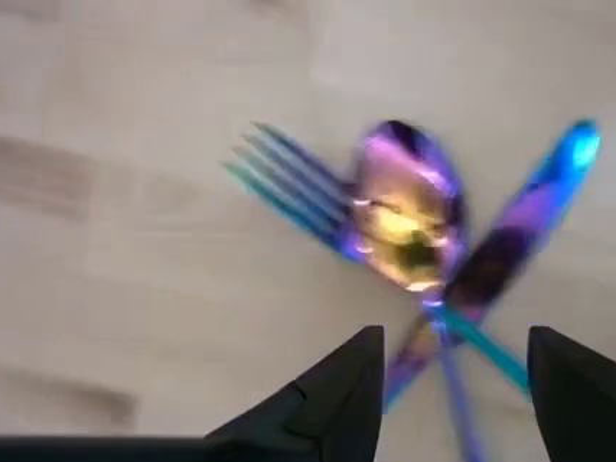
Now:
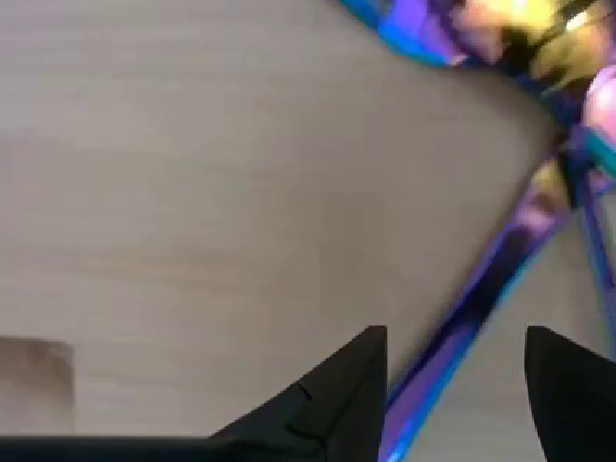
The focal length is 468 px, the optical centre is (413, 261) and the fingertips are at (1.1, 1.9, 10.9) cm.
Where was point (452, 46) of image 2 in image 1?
[367, 255]
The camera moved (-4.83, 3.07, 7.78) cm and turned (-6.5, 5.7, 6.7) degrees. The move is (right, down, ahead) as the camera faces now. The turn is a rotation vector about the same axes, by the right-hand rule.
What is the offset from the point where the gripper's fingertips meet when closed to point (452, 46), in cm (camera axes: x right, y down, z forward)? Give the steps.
Same point in image 1: (367, 255)
Lens distortion: small
Corrected for the turn = (367, 255) rotated by (6.5, -5.7, -6.7) degrees = (315, 209)
Shift in y = 209 - 46 = 163 px
Pixels from centre = 209 - 261 = -52 px
Depth = (focal length * move down - pixels from centre * move ahead) / shift = (468 * 3.07 - (-52) * 7.78) / 163 = (1436.76 - (-404.56)) / 163 = 1841.32 / 163 = 11.3 cm
Right of the camera = (x - centre x) * depth / focal length = (452 - 413) * 11.3 / 468 = 0.9 cm
Down from the camera = (y - centre y) * depth / focal length = (46 - 261) * 11.3 / 468 = -5.2 cm
Offset = (right, down, depth) - fingertips = (0.9, -5.2, 11.3) - (1.1, 1.9, 10.9) = (-0.2, -7.1, 0.4) cm
If I closed now, would that point be between the fingertips? no
